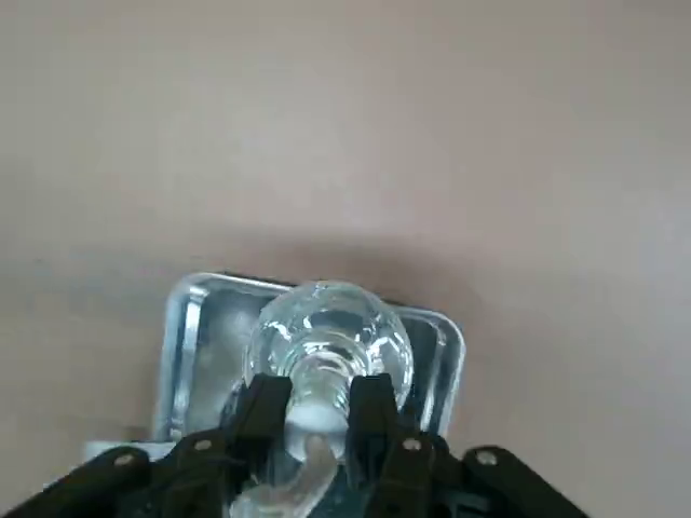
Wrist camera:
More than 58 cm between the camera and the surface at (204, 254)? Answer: No
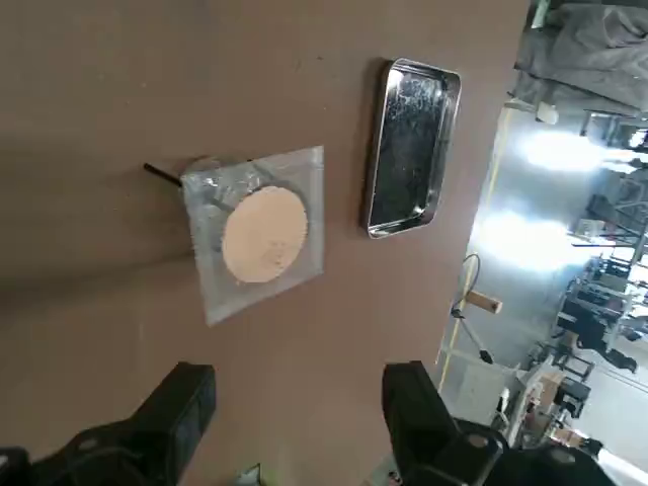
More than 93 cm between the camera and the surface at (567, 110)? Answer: Yes
